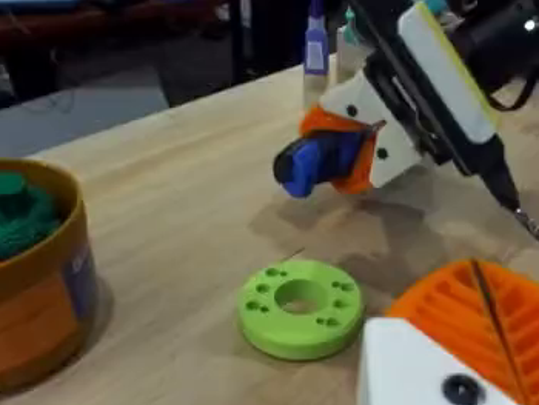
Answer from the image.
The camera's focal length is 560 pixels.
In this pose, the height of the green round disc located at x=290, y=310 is 2.2 cm.
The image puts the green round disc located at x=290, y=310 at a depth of 41.1 cm.
